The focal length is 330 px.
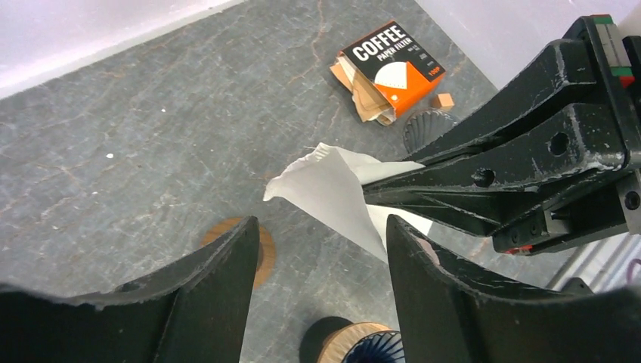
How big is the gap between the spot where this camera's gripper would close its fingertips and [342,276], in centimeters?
33.4

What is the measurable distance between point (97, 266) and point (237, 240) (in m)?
0.398

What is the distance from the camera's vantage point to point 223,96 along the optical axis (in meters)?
0.515

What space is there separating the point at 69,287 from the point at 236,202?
22.1 cm

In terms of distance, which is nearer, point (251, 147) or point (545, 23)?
point (251, 147)

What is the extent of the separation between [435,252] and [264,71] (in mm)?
510

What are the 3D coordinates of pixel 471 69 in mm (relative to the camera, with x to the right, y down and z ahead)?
(288, -222, 642)

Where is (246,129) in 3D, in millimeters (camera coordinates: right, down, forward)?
(-122, -82, 505)

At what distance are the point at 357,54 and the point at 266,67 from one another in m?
0.152

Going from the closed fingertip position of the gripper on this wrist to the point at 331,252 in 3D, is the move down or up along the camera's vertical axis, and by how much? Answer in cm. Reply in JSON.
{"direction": "down", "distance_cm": 8.1}

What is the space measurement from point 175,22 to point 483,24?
1.865ft

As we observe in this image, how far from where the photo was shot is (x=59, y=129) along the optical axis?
0.449m

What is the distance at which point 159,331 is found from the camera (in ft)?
0.198

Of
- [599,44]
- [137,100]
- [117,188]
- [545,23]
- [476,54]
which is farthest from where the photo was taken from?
[476,54]

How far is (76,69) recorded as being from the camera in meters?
0.481

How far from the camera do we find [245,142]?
1.634 feet

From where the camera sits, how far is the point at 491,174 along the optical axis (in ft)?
0.450

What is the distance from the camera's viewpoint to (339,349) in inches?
11.57

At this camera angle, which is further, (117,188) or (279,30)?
(279,30)

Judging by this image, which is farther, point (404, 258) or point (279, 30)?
point (279, 30)

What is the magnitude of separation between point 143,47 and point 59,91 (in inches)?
5.30

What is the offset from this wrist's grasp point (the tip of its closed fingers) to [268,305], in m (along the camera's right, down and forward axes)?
(-0.073, 0.144, 0.282)

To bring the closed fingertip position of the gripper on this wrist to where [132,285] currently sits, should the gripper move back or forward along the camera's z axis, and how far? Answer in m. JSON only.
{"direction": "back", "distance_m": 0.072}

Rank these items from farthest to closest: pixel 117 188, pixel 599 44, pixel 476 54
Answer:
pixel 476 54 > pixel 117 188 > pixel 599 44

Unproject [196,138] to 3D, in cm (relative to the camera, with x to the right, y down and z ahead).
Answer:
(-19.2, -6.5, 48.4)

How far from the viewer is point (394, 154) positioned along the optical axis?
543mm

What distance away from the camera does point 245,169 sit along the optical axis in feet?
1.587
